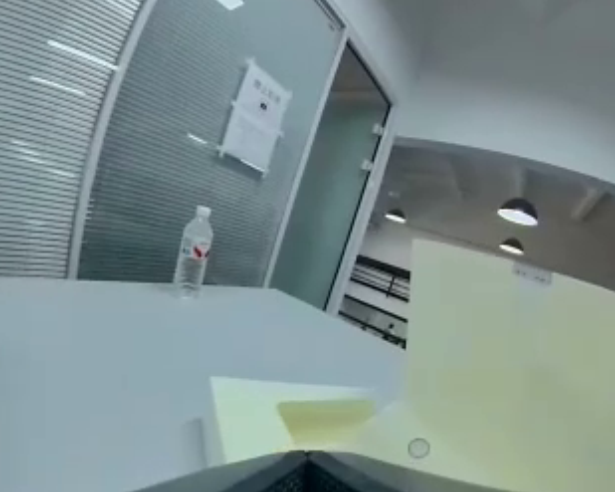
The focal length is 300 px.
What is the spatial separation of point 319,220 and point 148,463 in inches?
92.34

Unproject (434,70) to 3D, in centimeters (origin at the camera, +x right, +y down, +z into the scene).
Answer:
(109.3, -157.1, 243.5)

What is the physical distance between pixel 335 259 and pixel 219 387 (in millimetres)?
2243

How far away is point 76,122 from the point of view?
33.07 inches

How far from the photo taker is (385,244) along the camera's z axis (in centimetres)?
504.8

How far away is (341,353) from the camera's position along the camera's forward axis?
0.635 metres

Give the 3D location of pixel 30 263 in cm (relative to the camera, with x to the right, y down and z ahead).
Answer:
(-91.8, 1.9, 79.8)

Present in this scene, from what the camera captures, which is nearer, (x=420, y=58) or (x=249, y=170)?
(x=249, y=170)

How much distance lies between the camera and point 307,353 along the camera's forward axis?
57.5cm

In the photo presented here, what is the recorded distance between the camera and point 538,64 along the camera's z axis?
76.30 inches

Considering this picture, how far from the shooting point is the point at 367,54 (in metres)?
1.966

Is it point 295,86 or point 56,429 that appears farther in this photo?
point 295,86

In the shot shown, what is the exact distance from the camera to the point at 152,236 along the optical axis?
1168 millimetres

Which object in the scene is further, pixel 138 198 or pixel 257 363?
pixel 138 198

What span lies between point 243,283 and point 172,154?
783 mm

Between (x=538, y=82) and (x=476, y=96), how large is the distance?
0.501 meters

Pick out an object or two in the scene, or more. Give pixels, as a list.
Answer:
- raised cover (554, 393)
- water bottle (194, 249)

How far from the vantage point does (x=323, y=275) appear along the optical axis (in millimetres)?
2504
